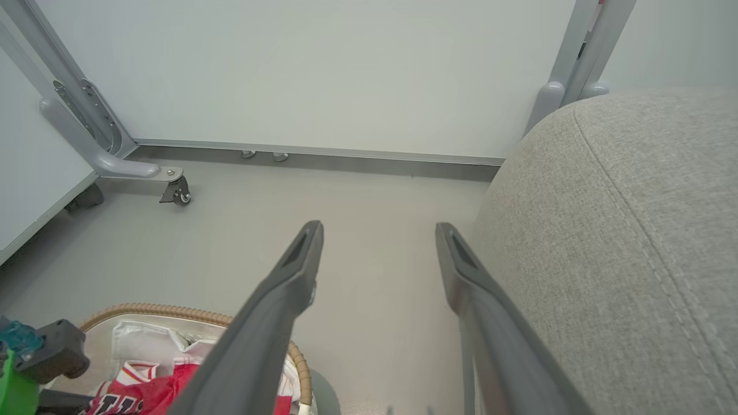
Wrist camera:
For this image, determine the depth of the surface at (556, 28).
0.407 metres
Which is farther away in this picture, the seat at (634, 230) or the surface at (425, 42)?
the surface at (425, 42)
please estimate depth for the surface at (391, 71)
0.494 metres
